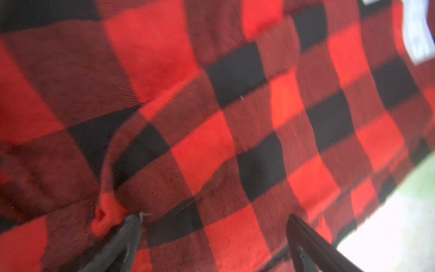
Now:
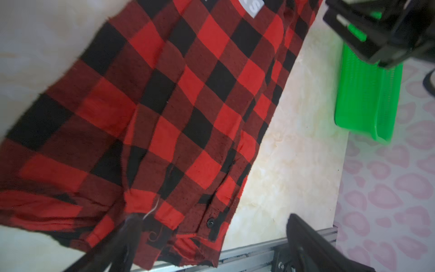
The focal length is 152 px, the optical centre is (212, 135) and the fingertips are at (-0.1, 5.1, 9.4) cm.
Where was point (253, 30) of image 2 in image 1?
[409, 79]
